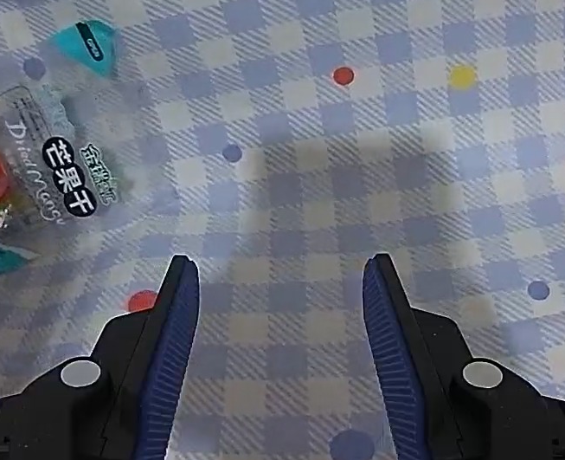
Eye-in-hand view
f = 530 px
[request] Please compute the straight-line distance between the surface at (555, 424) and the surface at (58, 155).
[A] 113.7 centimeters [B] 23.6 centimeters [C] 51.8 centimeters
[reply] [B] 23.6 centimeters
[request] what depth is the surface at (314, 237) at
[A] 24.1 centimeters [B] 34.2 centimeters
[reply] [A] 24.1 centimeters
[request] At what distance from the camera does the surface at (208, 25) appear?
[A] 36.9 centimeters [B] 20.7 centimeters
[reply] [B] 20.7 centimeters
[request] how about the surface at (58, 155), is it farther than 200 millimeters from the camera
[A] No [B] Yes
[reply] [B] Yes
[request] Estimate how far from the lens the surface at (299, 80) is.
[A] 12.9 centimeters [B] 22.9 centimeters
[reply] [B] 22.9 centimeters
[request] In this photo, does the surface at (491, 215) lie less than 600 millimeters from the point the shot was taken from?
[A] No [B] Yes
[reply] [B] Yes
